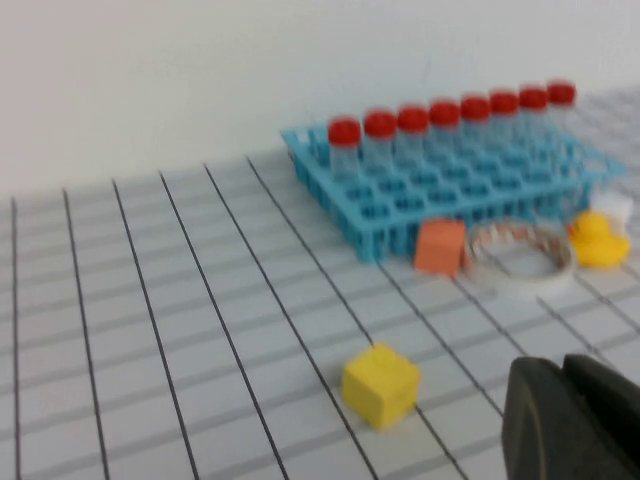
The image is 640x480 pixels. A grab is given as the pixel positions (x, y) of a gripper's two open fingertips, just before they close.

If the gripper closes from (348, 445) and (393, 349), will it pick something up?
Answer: Yes

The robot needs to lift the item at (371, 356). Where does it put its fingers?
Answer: [[342, 434], [415, 361]]

